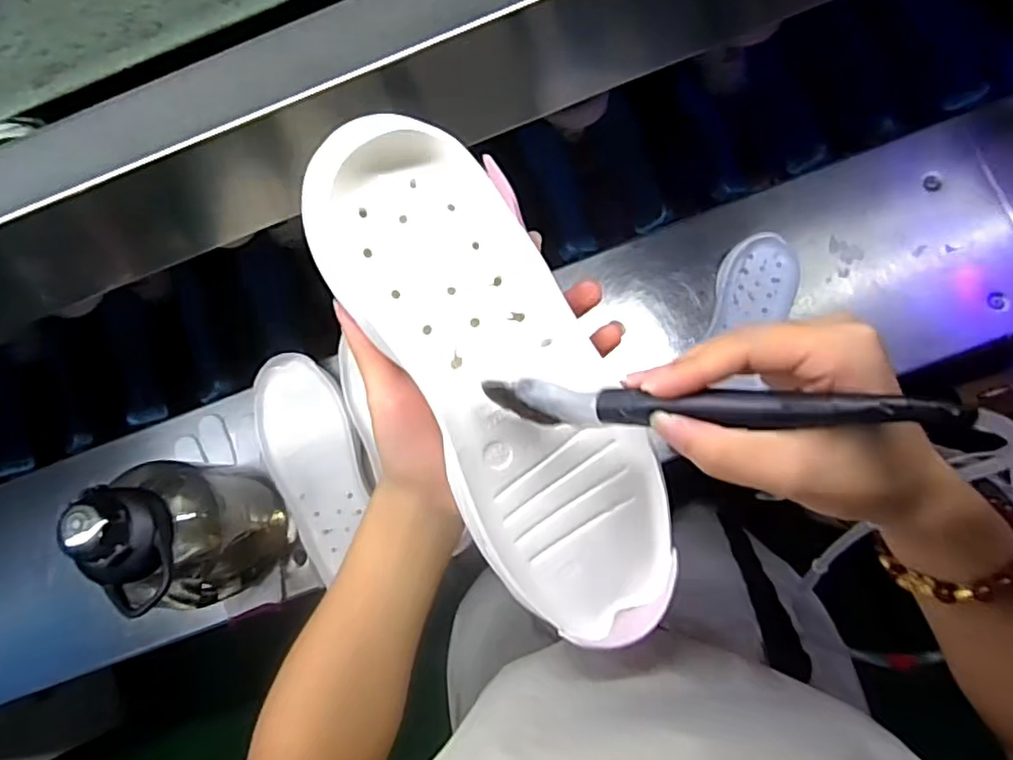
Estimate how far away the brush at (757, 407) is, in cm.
23.9
